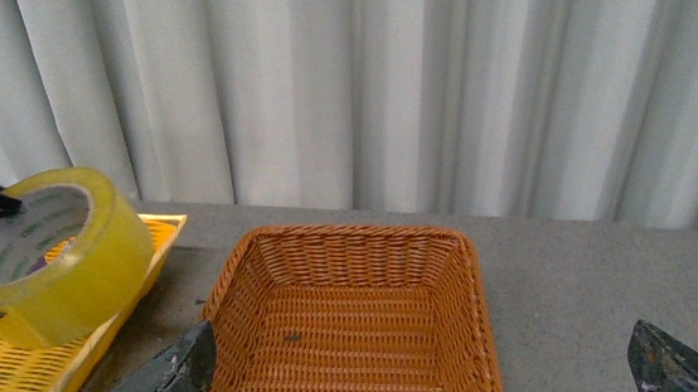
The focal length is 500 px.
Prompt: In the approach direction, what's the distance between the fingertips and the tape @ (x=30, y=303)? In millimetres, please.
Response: 155

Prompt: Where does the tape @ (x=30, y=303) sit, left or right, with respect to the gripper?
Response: left

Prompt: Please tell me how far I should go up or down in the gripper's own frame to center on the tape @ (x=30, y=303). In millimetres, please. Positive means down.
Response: 121

